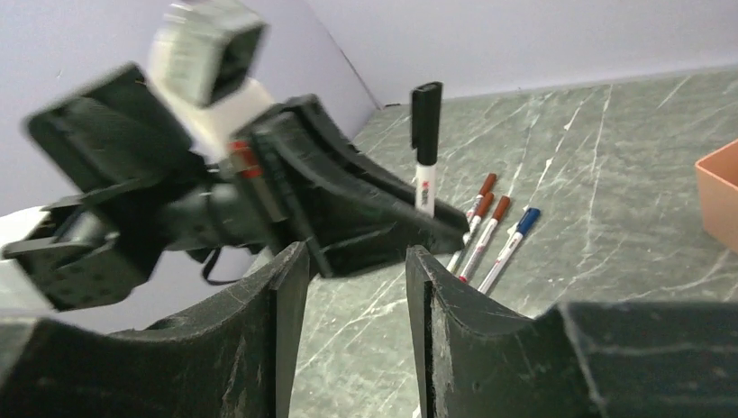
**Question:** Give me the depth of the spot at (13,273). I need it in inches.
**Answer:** Approximately 9.9 in

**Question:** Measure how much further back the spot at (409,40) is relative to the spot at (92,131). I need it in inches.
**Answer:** Approximately 22.1 in

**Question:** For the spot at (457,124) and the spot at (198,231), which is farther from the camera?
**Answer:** The spot at (457,124)

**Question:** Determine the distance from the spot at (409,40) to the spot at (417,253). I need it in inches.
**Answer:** Approximately 28.8 in

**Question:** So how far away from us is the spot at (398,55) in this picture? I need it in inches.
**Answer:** Approximately 32.3 in

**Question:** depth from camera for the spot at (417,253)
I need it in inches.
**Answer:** Approximately 5.2 in

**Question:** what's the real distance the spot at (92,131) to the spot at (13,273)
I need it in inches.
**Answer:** Approximately 4.8 in

